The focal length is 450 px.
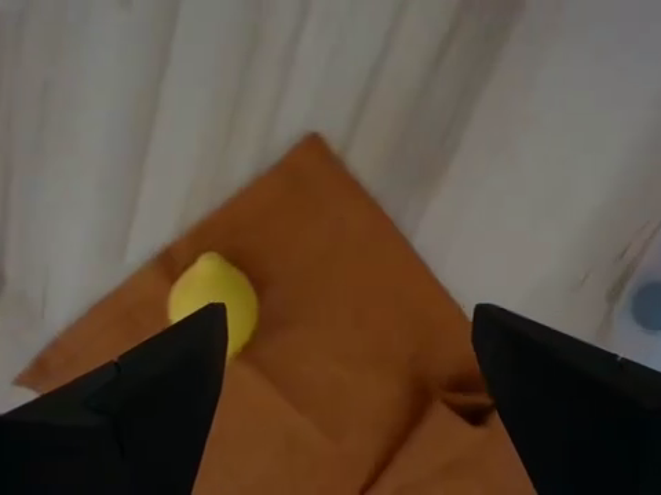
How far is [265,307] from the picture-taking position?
24.1 cm

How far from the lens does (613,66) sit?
20.6 cm

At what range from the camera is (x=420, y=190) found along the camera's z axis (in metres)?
0.225

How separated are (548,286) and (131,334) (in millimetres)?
231

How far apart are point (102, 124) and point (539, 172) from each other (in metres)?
0.216

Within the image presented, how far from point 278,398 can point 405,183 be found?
142 mm

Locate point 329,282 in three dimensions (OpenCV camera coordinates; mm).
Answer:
(-1, 19, 237)

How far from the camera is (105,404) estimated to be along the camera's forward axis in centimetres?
5.9

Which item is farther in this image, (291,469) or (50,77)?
(291,469)

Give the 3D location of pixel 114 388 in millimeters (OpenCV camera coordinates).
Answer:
(-32, 21, 64)

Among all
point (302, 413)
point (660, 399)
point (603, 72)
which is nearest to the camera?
point (660, 399)

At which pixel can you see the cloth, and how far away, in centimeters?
[336,330], 24.5 centimeters

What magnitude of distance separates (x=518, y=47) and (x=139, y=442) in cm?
21.6

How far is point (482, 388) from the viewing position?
251 mm

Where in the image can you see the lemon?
(214, 299)

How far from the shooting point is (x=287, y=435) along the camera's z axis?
267mm

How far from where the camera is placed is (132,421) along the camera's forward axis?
2.40 inches

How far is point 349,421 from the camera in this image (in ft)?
0.860

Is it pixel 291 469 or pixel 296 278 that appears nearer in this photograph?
pixel 296 278
